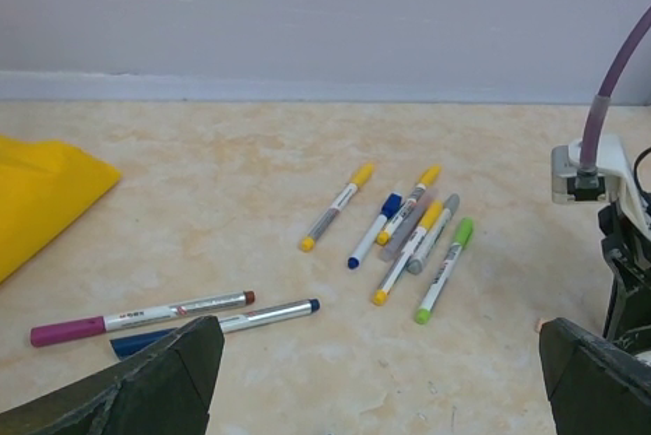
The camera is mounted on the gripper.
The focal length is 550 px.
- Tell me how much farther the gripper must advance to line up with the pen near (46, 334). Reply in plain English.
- About 9.8 cm, forward only.
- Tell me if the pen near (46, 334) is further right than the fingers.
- no
